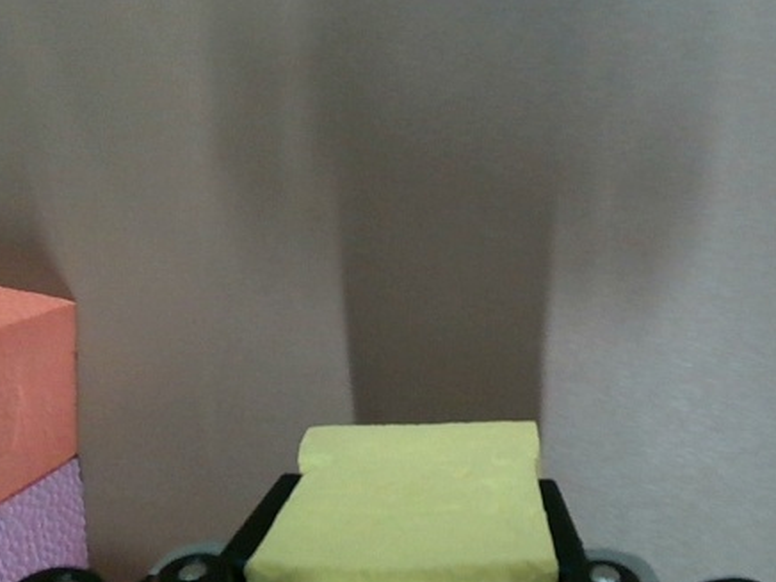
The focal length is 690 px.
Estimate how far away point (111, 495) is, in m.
0.26
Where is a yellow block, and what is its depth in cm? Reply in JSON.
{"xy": [403, 573], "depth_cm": 12.1}
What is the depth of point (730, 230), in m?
0.19
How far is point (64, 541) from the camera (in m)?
0.25
